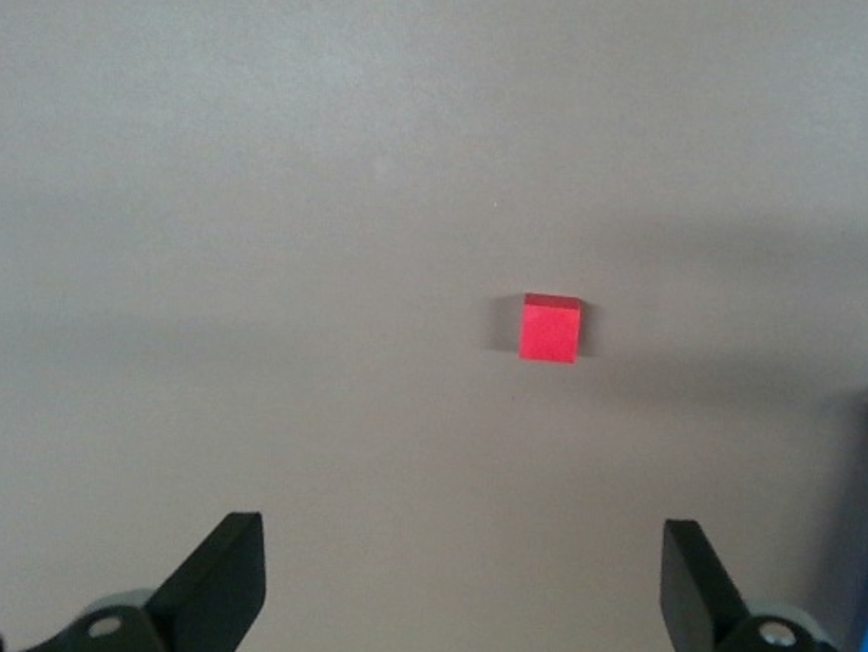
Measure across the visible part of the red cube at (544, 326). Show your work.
Physical span ≈ 3.3 cm
Edges: (522, 325), (578, 330)
Span in pixels = √((578 − 522)² + (330 − 325)²) = 56 px
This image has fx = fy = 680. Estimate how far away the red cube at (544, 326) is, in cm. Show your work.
Depth = focal length × physical span / span in pixels = 680 × 3.3 / 56 = 40.1 cm
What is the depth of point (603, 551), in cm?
46.3
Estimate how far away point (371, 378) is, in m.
0.442
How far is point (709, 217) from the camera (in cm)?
40.8
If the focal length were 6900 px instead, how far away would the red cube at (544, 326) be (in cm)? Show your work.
Depth = focal length × physical span / span in pixels = 6900 × 3.3 / 56 = 406.6 cm
